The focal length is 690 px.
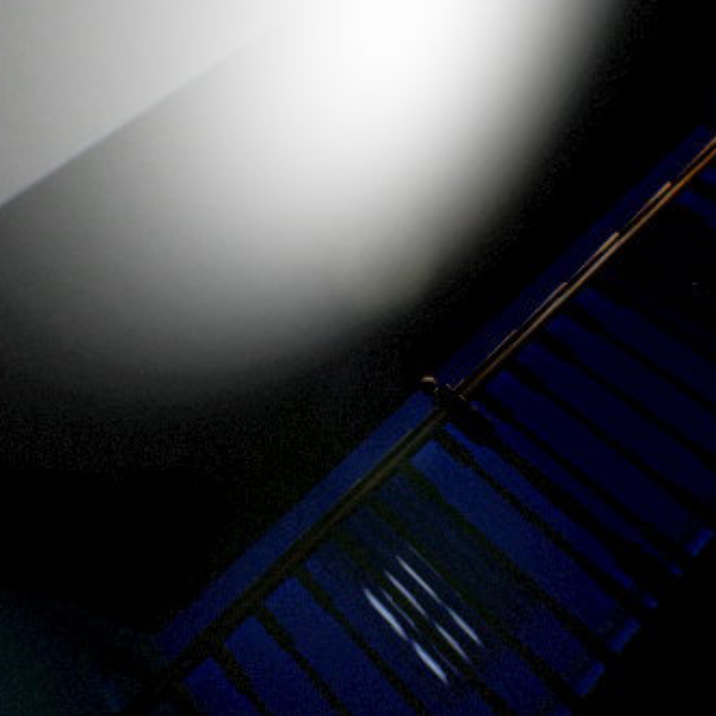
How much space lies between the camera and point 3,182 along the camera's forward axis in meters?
3.18

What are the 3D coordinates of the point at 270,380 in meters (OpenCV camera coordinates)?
(-0.72, 0.18, 5.85)

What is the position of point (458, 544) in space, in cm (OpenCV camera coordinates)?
(104, 189, 707)

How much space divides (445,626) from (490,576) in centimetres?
65

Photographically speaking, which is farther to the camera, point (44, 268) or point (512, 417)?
point (44, 268)

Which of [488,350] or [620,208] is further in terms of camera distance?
[620,208]

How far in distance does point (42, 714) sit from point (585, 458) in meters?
5.69

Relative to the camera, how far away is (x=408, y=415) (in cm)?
818

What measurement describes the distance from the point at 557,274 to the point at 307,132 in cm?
540

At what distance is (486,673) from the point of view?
674 cm

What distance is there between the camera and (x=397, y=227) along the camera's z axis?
5757 millimetres

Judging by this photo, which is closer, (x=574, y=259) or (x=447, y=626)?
(x=447, y=626)

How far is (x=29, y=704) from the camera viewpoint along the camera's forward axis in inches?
156

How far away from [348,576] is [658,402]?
13.1 ft

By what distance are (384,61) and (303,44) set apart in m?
0.75

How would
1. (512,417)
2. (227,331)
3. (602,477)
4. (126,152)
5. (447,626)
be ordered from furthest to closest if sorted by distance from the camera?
(602,477) > (447,626) > (227,331) > (126,152) > (512,417)

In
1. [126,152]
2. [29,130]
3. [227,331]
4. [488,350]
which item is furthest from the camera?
[488,350]

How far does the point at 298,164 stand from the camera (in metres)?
4.46

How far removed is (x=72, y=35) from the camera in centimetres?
298

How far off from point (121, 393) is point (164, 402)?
428 millimetres

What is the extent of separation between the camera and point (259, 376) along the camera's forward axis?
5.69m

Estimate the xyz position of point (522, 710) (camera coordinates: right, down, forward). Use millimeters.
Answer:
(1563, 3291, 6546)

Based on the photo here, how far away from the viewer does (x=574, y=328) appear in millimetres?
8430
